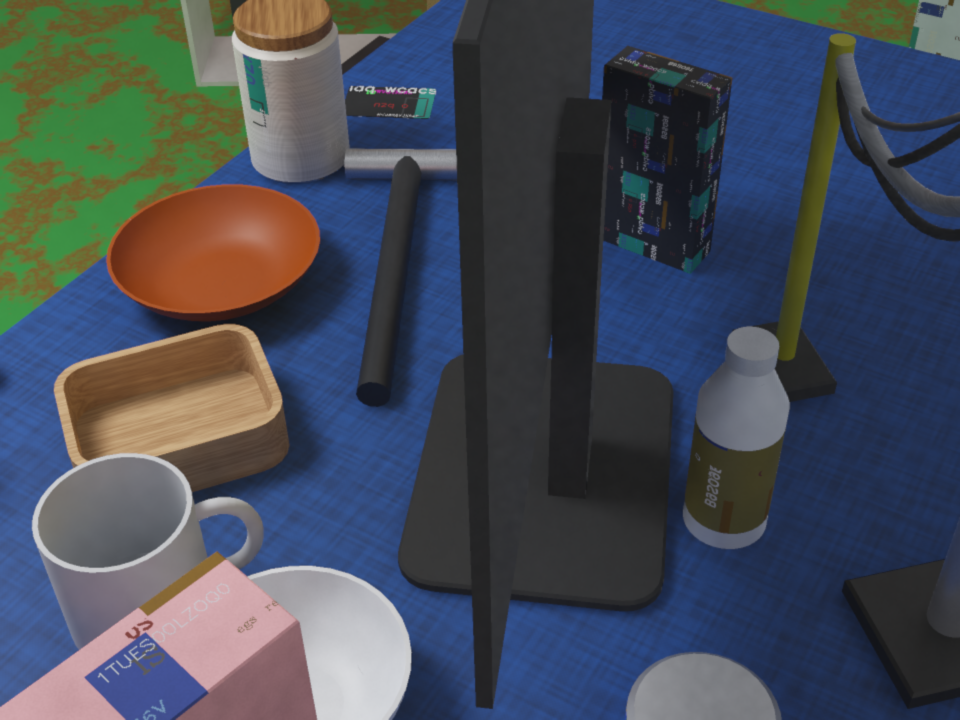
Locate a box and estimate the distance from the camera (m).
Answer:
[663, 156], 1.000 m

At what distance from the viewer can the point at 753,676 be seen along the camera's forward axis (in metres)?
0.730

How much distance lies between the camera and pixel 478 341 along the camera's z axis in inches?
17.66

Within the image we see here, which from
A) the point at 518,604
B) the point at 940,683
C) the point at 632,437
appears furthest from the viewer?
the point at 632,437

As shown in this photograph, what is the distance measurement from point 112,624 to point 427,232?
46.8cm

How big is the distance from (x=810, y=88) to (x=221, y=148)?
170.6cm

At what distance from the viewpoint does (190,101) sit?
2.867 metres

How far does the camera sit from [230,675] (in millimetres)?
438

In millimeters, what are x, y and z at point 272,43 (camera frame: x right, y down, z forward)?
(-170, -259, 1063)

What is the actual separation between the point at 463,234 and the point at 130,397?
59.5 centimetres

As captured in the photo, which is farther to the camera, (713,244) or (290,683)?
(713,244)

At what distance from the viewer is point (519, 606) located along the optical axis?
0.812 metres

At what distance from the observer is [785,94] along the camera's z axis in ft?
4.122

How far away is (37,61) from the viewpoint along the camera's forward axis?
301.1cm

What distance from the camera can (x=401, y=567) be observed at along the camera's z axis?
826 mm

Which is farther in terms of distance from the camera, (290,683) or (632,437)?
(632,437)

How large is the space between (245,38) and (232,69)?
1949 mm

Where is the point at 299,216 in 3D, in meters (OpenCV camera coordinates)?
(-0.148, -0.118, 1.068)

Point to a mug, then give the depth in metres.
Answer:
[124, 529], 0.825 metres
